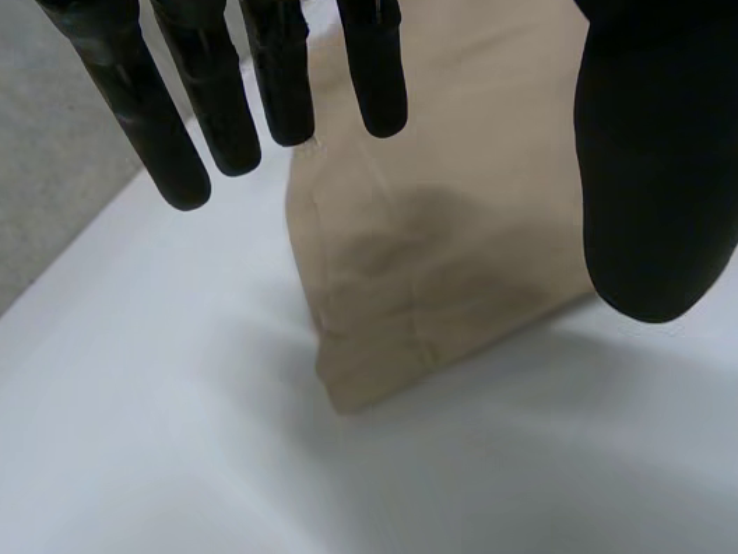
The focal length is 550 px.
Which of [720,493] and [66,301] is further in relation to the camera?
[66,301]

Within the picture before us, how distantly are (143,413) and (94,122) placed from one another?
33.5cm

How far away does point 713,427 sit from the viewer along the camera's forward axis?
8.23 inches

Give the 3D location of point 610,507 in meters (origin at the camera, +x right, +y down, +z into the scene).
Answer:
(0.093, 0.089, 0.210)

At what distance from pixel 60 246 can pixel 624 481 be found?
1.742ft

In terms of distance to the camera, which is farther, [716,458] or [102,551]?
[102,551]

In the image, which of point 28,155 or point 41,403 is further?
point 28,155

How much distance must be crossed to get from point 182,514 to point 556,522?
192mm

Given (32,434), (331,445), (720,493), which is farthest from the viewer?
(32,434)

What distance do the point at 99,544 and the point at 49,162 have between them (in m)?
0.375

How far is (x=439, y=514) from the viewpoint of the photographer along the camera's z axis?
0.771ft

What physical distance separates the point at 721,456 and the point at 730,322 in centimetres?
5.7

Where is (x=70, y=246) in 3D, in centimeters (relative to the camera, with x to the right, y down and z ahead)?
(-29.5, -3.0, 54.3)

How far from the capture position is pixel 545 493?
8.78 inches

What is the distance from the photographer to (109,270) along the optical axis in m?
0.470

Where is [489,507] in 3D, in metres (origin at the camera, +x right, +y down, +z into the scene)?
(0.050, 0.096, 0.228)

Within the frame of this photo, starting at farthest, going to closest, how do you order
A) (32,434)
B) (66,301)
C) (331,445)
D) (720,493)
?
(66,301) > (32,434) > (331,445) > (720,493)

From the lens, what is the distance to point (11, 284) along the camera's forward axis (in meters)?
0.519

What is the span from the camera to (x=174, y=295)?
1.337ft

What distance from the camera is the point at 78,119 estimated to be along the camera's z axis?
53.5cm

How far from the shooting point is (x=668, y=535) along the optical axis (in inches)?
7.78

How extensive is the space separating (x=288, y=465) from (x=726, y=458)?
0.193 m

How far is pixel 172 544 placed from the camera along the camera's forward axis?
284mm
